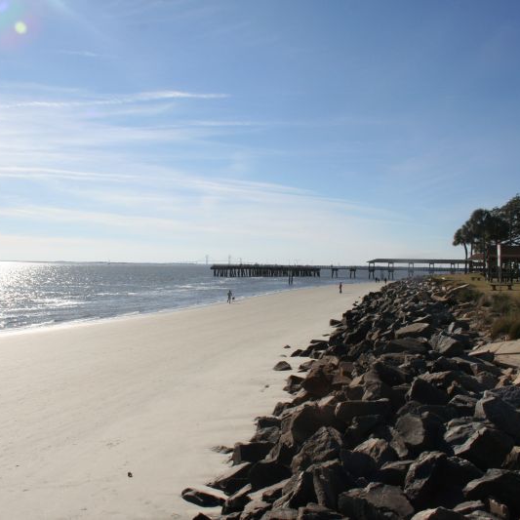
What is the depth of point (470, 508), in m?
3.857
